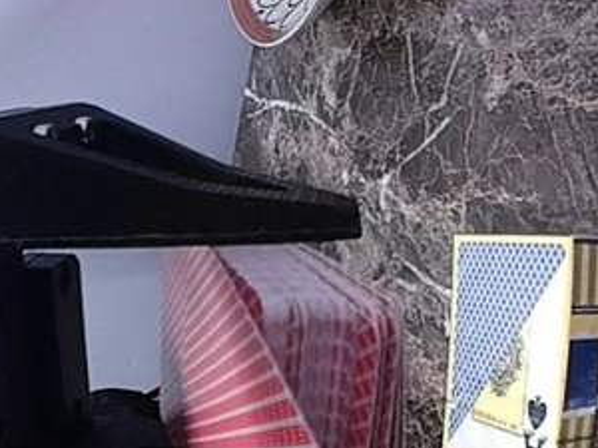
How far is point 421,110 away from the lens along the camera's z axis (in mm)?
327

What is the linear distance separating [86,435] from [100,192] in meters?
0.093

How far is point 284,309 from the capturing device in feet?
0.316

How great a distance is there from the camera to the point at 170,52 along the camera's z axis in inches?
21.74

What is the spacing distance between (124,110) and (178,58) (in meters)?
0.063

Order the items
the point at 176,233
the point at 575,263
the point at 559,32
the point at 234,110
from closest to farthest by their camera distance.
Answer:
the point at 176,233, the point at 575,263, the point at 559,32, the point at 234,110

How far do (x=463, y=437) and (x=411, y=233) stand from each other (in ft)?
0.360

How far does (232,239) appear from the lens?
12.4cm

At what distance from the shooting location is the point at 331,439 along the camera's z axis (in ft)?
0.309

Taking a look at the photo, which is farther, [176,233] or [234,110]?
[234,110]

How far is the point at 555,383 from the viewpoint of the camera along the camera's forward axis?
21.5 centimetres

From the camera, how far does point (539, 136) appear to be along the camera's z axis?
25.4cm

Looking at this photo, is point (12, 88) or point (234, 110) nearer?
point (12, 88)

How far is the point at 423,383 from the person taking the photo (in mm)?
318

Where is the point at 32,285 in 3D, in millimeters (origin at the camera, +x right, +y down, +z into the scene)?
(-64, 14, 156)

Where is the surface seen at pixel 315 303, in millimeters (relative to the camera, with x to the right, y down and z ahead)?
(2, 11, 97)

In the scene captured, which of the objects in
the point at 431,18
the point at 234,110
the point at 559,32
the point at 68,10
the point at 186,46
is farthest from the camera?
the point at 234,110

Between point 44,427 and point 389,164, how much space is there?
23.7 cm

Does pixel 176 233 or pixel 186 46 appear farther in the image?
pixel 186 46

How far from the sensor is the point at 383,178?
357mm

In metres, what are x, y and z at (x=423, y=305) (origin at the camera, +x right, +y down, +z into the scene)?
(0.060, 0.038, 0.321)

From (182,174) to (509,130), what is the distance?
0.545ft

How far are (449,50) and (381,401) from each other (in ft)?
0.809
